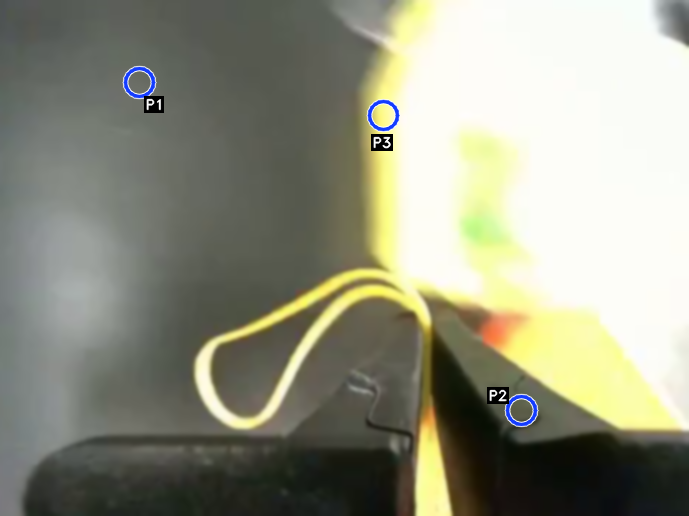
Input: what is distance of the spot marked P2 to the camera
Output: Depth: 0.062 meters.
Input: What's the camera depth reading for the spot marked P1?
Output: Approximately 0.216 meters.
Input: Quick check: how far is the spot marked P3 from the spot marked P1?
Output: About 0.114 meters.
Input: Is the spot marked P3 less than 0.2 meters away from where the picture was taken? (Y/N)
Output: N
